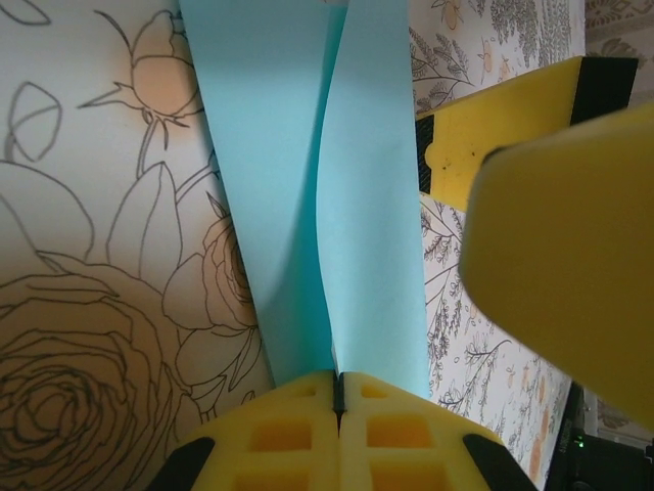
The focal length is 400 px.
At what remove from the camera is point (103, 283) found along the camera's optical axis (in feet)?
0.200

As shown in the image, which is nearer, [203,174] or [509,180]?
[509,180]

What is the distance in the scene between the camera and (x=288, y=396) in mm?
78

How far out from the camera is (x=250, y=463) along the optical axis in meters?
0.058

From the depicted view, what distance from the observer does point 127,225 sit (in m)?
0.064

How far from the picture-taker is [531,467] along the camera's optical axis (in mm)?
306

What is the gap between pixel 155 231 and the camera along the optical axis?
67mm

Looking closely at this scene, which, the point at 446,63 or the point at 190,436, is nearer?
the point at 190,436

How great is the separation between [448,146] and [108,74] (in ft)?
0.306

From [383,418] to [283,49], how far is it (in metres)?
0.076

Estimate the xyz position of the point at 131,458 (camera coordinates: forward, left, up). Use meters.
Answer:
(0.065, 0.033, -0.035)

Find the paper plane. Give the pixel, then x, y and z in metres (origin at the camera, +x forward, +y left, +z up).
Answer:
[368,204], at (0.104, -0.010, 0.011)

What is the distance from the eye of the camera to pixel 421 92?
0.467ft

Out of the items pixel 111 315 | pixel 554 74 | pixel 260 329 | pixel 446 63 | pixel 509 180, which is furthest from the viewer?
pixel 446 63

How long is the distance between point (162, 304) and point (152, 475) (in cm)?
2.9

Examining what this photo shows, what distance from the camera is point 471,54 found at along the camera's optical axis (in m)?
0.181

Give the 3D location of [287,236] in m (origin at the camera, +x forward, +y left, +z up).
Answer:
(0.089, 0.010, 0.002)
